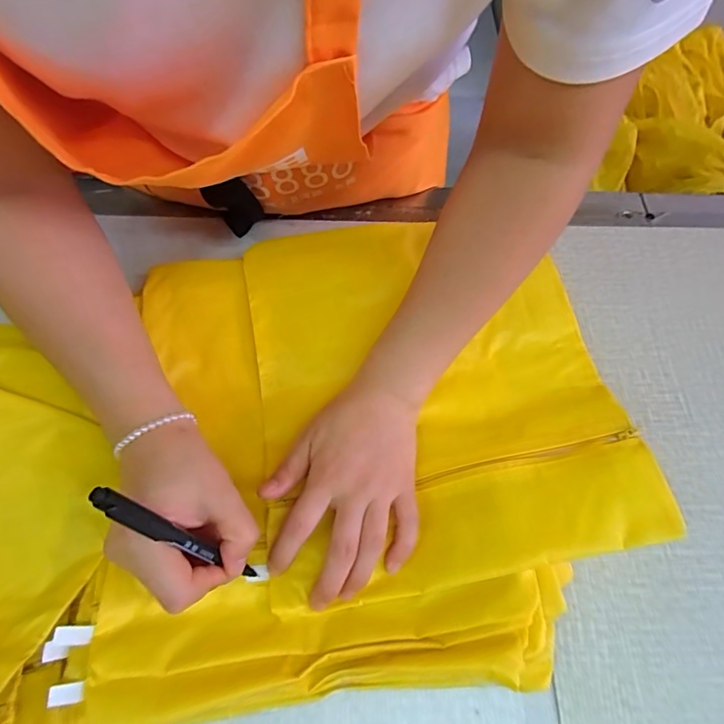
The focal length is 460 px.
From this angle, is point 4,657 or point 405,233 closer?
point 4,657

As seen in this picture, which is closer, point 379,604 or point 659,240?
point 379,604

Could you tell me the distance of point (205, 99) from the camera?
244 mm

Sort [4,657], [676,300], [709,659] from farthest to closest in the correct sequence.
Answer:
[676,300] → [709,659] → [4,657]

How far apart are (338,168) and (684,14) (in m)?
0.23

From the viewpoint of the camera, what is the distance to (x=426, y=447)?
0.34 metres

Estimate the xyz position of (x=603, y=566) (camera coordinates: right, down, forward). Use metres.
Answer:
(0.171, 0.145, 0.324)

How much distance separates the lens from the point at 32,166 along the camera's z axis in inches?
11.38

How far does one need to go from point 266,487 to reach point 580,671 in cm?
23.8

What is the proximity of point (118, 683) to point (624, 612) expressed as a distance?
321 millimetres

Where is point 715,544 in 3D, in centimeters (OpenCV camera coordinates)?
(25.6, 13.3, 33.1)

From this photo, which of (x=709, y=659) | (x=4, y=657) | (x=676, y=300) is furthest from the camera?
(x=676, y=300)

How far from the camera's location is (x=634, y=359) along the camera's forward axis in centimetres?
39.5

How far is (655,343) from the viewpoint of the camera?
1.314 ft

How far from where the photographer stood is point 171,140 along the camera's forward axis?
28.5 centimetres

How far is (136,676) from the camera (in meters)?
0.26

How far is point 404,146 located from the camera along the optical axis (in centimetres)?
39.6

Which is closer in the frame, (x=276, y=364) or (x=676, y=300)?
(x=276, y=364)

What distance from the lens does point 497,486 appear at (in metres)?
0.31

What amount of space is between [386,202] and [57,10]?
312mm

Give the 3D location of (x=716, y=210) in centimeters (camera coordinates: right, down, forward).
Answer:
(36.9, -15.8, 47.4)

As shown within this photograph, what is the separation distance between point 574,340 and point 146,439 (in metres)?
0.33

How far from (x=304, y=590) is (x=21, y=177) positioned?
1.031 ft
